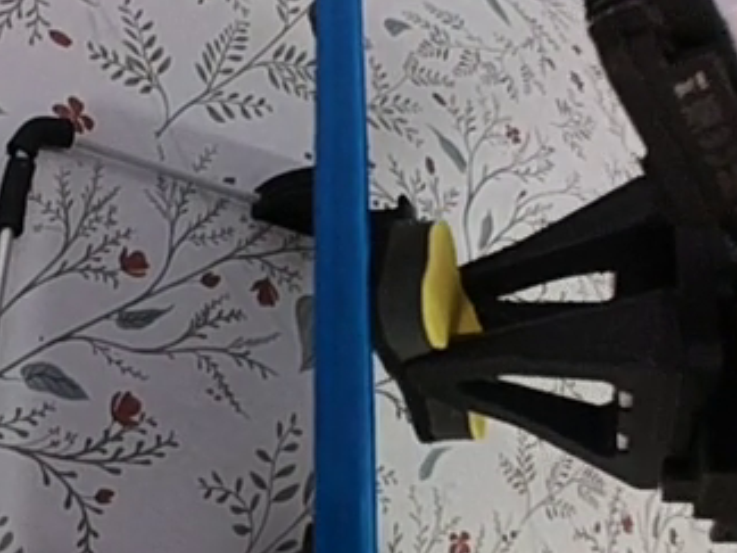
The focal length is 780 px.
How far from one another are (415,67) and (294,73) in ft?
0.30

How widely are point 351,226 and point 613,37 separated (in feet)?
0.25

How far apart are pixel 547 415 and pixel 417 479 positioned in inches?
4.91

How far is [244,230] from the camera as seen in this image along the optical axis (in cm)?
30.3

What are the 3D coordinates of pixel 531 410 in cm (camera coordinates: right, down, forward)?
(4.4, 3.6, 20.6)

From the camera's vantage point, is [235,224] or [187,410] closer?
[187,410]

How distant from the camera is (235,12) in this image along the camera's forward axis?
1.125 feet

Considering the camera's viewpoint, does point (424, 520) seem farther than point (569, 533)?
No

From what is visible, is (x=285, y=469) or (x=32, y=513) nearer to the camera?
(x=32, y=513)

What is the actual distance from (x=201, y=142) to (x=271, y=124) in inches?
1.60

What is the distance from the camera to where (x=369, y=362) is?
78mm

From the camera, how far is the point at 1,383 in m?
0.22

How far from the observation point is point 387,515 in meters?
0.30

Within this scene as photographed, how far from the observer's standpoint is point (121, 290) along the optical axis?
0.26m

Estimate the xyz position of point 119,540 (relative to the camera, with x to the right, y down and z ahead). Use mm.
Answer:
(-79, 82, 226)

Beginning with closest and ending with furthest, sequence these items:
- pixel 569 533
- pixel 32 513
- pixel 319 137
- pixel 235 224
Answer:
1. pixel 319 137
2. pixel 32 513
3. pixel 235 224
4. pixel 569 533

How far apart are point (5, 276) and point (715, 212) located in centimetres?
20.6

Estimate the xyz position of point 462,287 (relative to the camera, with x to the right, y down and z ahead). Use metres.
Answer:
(0.027, 0.003, 0.224)

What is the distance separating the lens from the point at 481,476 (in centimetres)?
34.2

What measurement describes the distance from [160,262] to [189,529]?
0.311 ft

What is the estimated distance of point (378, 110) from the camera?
384mm

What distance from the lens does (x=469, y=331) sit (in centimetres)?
21.6

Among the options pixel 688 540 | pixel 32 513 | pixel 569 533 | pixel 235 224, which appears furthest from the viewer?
pixel 688 540
